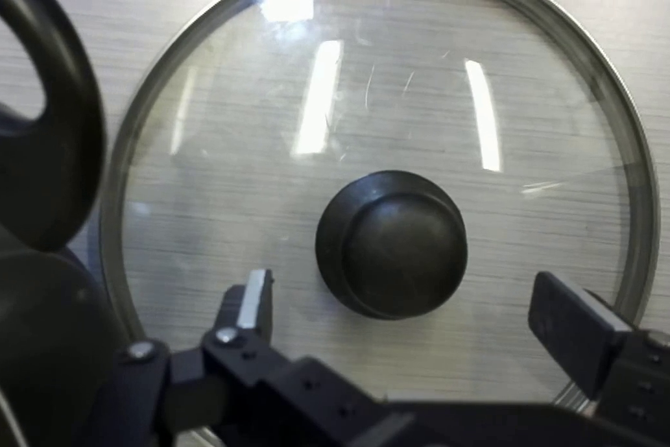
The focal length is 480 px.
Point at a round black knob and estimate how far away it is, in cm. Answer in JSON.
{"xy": [392, 248], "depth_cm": 17.7}
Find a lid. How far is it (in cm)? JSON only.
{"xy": [383, 148], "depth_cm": 22.5}
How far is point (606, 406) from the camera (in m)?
0.09
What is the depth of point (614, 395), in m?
0.09
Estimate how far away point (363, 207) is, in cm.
18.1
